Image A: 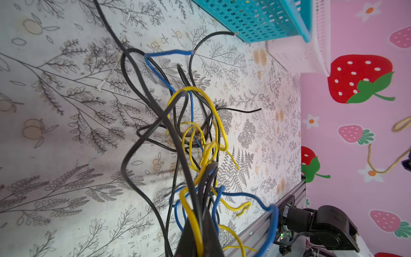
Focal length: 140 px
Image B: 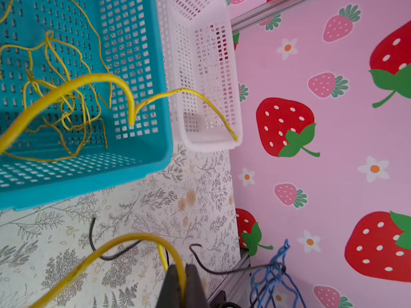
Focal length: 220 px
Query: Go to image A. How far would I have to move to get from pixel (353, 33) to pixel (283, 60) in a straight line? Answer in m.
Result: 0.428
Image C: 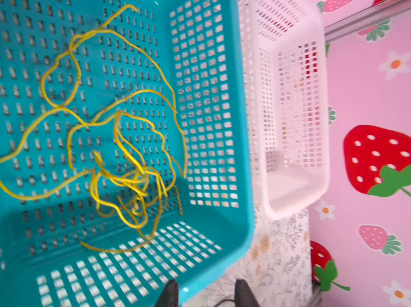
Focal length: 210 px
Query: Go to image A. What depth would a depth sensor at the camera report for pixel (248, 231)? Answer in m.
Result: 0.306
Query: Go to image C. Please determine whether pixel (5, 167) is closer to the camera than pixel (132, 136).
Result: Yep.
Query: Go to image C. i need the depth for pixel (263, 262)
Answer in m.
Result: 0.458
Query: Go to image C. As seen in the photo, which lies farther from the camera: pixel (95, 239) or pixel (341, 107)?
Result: pixel (341, 107)
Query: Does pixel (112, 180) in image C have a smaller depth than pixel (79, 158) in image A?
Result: Nope.
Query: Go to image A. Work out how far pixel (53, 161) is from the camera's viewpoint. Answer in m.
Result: 0.108
